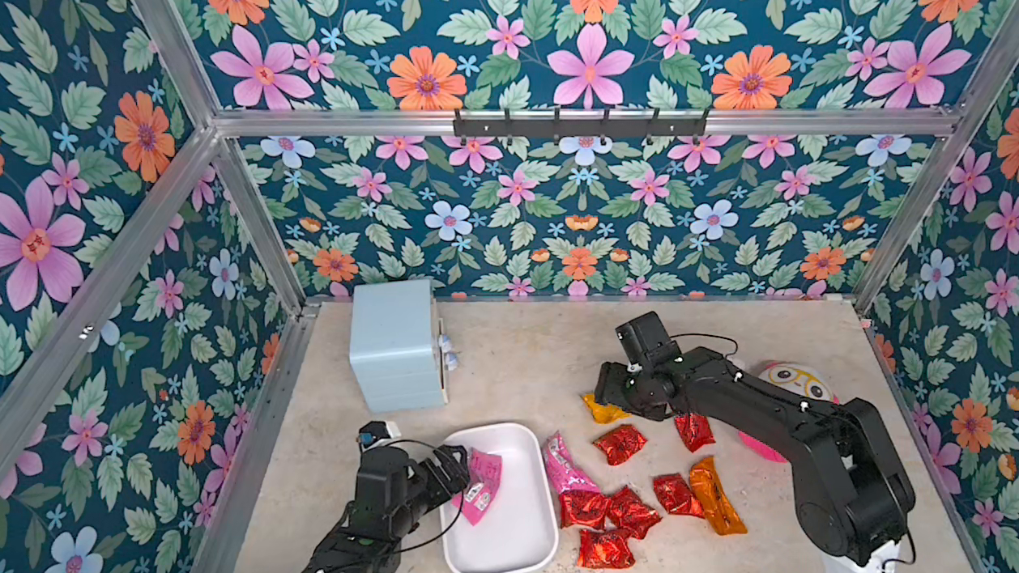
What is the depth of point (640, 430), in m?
1.013
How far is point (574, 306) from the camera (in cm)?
121.8
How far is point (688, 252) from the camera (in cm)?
117.9
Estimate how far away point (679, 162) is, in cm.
103.3
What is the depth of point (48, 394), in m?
0.625
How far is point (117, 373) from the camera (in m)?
0.786
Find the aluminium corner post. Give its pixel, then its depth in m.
(998, 82), 0.884 m
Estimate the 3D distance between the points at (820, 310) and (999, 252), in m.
0.358
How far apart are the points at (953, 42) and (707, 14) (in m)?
0.370
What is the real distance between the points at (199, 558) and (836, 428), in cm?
94.4
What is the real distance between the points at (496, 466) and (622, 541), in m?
0.237
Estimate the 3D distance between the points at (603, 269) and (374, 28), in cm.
58.5
